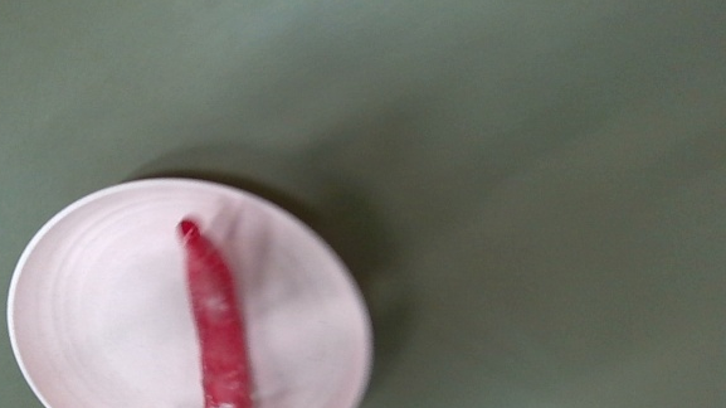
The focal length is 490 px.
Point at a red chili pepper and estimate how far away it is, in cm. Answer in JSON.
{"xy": [213, 291], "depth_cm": 27.0}
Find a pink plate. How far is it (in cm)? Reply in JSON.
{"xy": [101, 323], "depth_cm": 28.5}
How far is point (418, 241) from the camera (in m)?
0.27
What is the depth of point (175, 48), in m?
0.22
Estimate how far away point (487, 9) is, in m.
0.22
